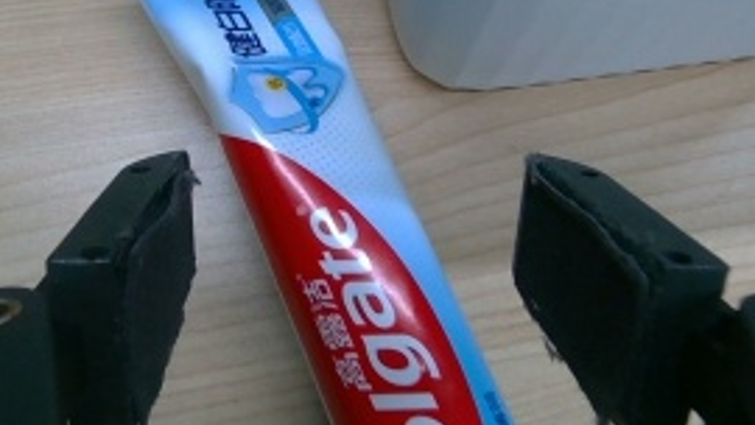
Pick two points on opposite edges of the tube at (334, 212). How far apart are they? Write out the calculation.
True span ≈ 3.6 cm
Edges: (264, 245), (399, 184)
Apparent span = √((399 - 264)² + (245 - 184)²) = 148 px
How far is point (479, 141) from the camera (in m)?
0.184
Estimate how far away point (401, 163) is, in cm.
18.1
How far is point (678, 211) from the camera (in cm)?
17.6
